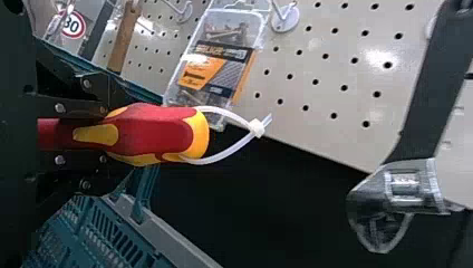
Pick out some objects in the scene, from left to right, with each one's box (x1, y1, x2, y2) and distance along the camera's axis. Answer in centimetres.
1. brown wooden handle: [107, 1, 143, 74]; 30.7 cm
2. white pegboard hook: [162, 0, 193, 23]; 36.8 cm
3. white pegboard hook: [271, 0, 300, 32]; 27.8 cm

